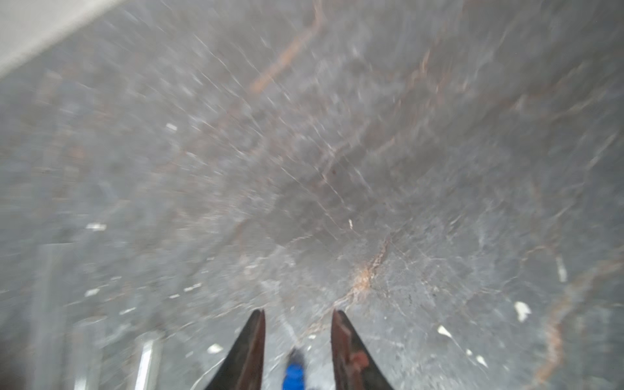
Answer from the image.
[request] How much farther off is pixel (131, 108) than pixel (427, 97)? Round it.
[reply] Subtracting the depth of pixel (427, 97) from that of pixel (131, 108) gives 5 centimeters.
[request] Pixel (131, 108) and pixel (145, 45): distance? Round it.
[reply] The vector from pixel (131, 108) to pixel (145, 45) has a length of 6 centimeters.
[request] What is the Euclidean distance between pixel (427, 97) and pixel (366, 99)? Round it.
[reply] The direct distance between pixel (427, 97) and pixel (366, 99) works out to 4 centimeters.
